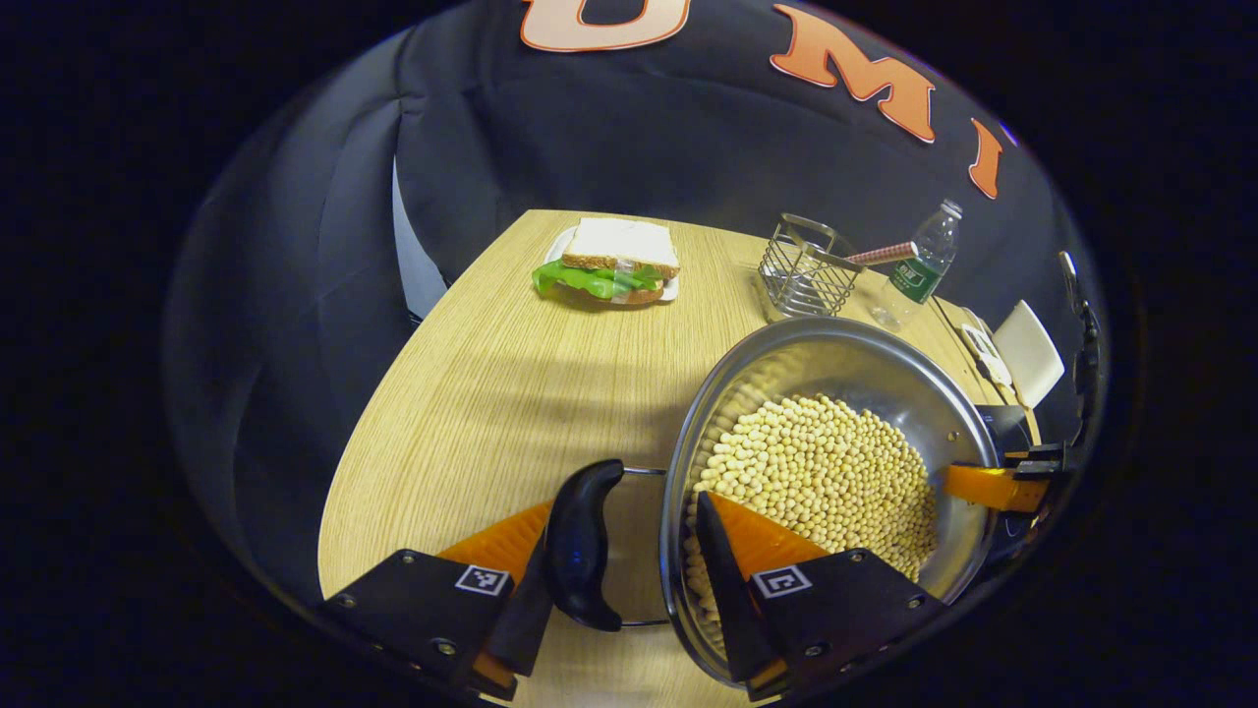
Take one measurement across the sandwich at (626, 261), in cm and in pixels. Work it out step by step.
True size ≈ 10.5 cm
Edge pixels: (562, 253), (679, 269)
Apparent size = sqrt((679 - 562)^2 + (269 - 253)^2) = 118 px
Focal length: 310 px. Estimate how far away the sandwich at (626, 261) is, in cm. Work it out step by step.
Distance = focal length * true size / apparent size = 310 * 10.5 / 118 = 27.6 cm
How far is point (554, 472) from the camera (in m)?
0.176
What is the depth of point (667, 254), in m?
0.276
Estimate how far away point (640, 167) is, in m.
0.413
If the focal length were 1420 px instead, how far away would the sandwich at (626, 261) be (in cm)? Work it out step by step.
Distance = focal length * true size / apparent size = 1420 * 10.5 / 118 = 126.4 cm
